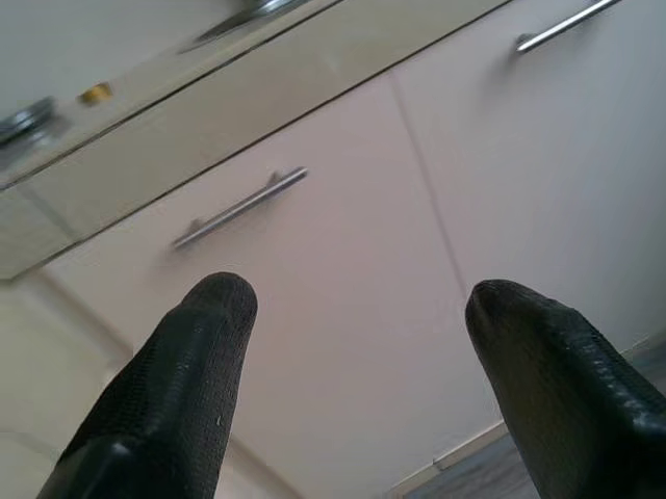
> I'd like the distance from the camera to the slim brushed-metal bar handle at (240, 206). In cm, please.
Roughly 41.6 centimeters.
> Going by depth from the camera, is the spot at (565, 107) the nearer one relative to the spot at (139, 256)?
Nope.
> Depth-wise, the spot at (291, 135) or the spot at (580, 388): which comes first?
The spot at (580, 388), by the look of it.
> Depth of the spot at (440, 23) from the viewer? In cm, please.
Depth: 41.2 centimeters.
